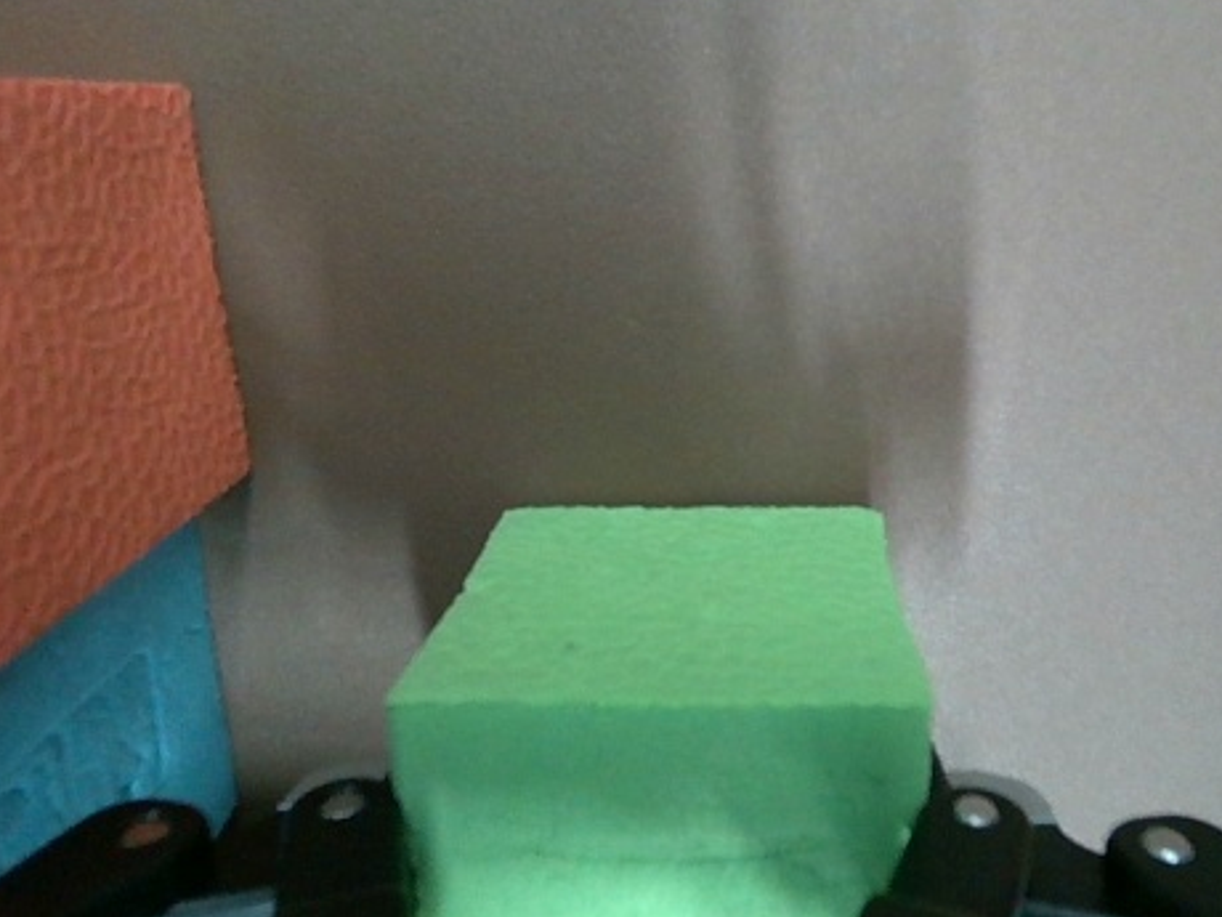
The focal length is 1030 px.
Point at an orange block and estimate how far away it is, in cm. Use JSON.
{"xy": [67, 407], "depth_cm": 11.8}
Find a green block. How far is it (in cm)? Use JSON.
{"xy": [665, 713], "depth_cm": 10.7}
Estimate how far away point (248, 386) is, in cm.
15.8
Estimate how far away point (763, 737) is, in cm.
10.8
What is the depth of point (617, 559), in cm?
14.4
